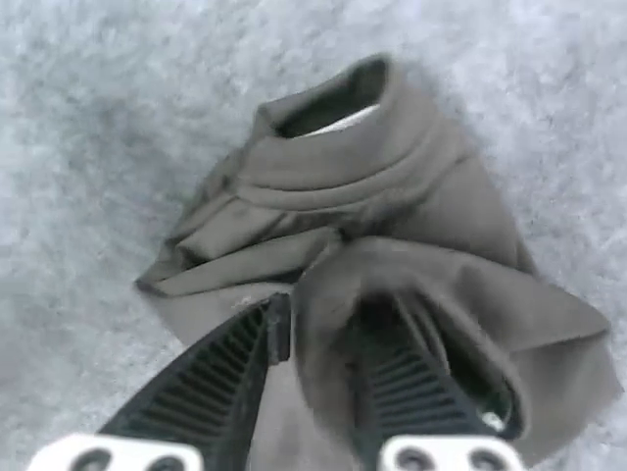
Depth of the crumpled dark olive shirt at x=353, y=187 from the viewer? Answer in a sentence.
The distance between the camera and the crumpled dark olive shirt at x=353, y=187 comes out to 0.143 metres.
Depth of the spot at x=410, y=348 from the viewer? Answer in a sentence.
The distance between the camera and the spot at x=410, y=348 comes out to 0.105 metres.
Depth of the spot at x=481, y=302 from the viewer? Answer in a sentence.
The distance between the camera and the spot at x=481, y=302 comes out to 0.150 metres.
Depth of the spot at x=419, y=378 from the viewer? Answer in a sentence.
The distance between the camera and the spot at x=419, y=378 comes out to 0.095 metres.
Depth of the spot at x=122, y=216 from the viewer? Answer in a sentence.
The distance between the camera and the spot at x=122, y=216 comes out to 0.170 metres.
